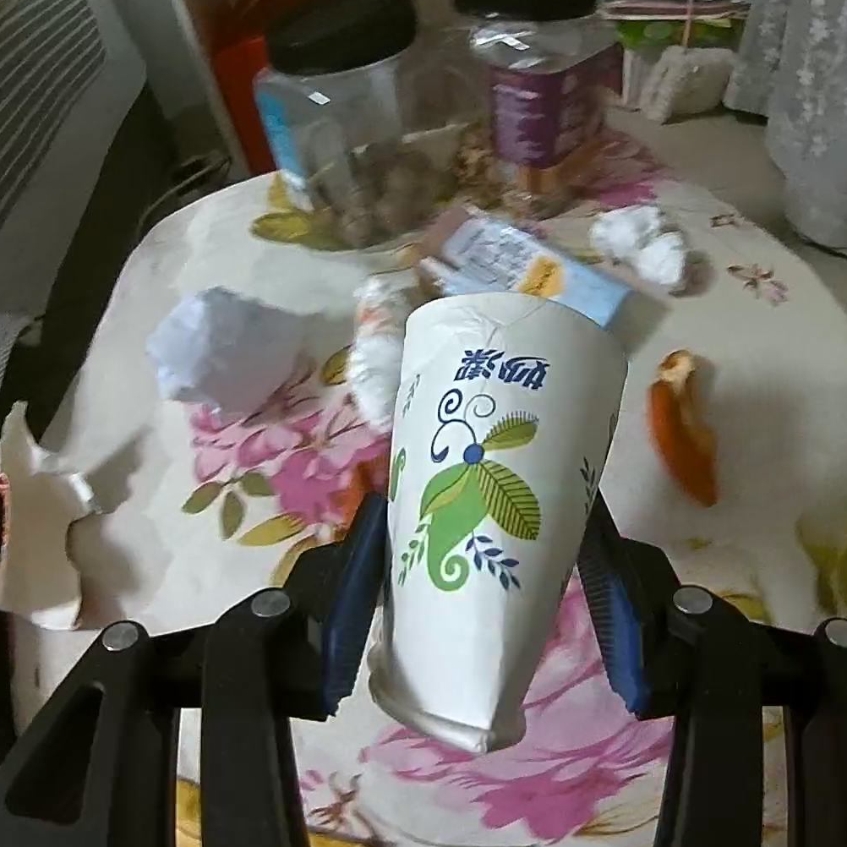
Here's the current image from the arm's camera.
Would a 7 centimeters slot accommodate the white paper cup seen at (513, 386) widthwise?
A) Yes
B) No
A
Give me the range from the camera to the purple label seen at (545, 116).
A) 64.1 centimeters
B) 29.5 centimeters
B
